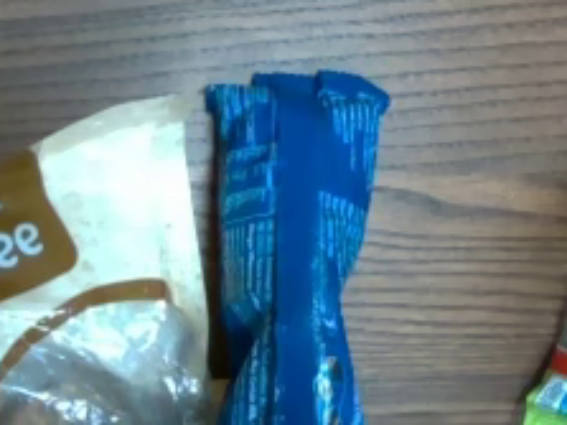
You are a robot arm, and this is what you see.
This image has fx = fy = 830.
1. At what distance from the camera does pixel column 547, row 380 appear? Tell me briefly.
I'd say 30.2 cm.
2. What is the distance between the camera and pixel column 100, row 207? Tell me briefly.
I'd estimate 24.5 cm.
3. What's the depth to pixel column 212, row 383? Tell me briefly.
Depth: 25.4 cm.
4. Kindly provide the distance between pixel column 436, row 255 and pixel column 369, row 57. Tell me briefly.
Around 7.6 cm, point to point.
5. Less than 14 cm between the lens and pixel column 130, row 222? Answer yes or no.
No.
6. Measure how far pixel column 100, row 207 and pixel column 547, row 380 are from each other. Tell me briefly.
They're about 17.2 cm apart.
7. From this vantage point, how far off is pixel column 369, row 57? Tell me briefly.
Depth: 29.4 cm.
